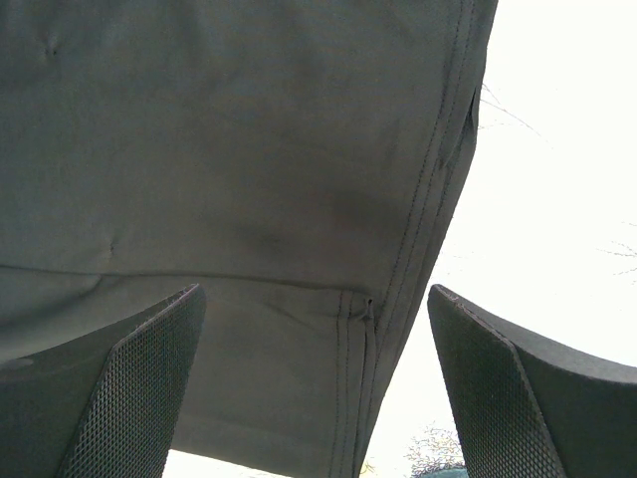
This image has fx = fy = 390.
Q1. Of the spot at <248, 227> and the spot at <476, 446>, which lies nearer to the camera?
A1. The spot at <476, 446>

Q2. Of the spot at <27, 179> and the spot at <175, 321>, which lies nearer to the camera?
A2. The spot at <175, 321>

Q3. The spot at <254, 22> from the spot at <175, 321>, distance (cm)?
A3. 16.9 cm

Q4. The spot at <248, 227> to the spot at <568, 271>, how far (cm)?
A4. 18.8 cm

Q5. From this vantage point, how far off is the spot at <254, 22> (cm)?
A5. 20.9 cm

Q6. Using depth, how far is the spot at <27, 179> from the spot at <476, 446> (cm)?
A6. 27.4 cm

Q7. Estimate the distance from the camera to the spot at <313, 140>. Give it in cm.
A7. 22.0 cm

